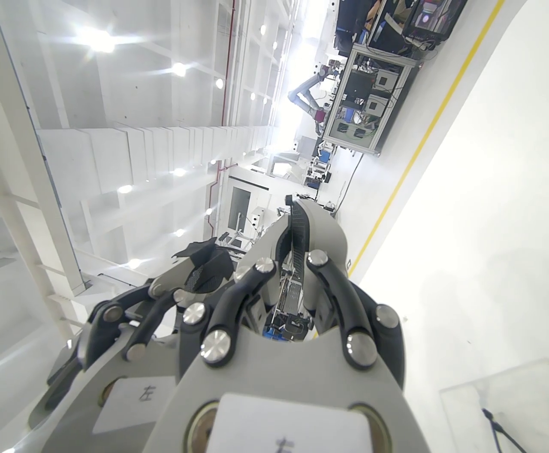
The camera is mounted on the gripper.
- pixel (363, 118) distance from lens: 2974 millimeters
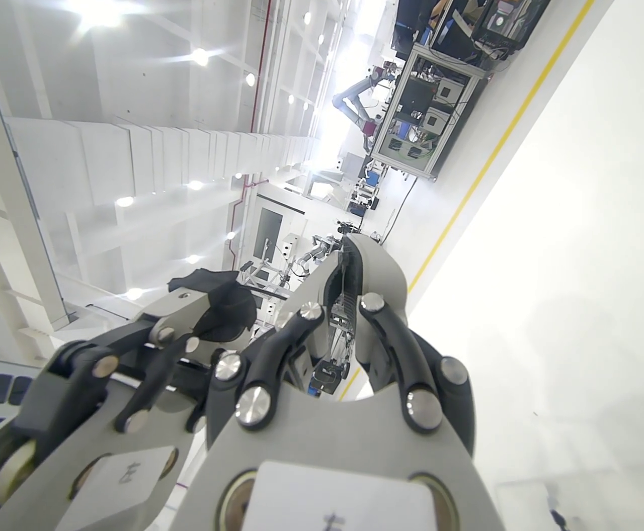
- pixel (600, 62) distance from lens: 241 millimeters
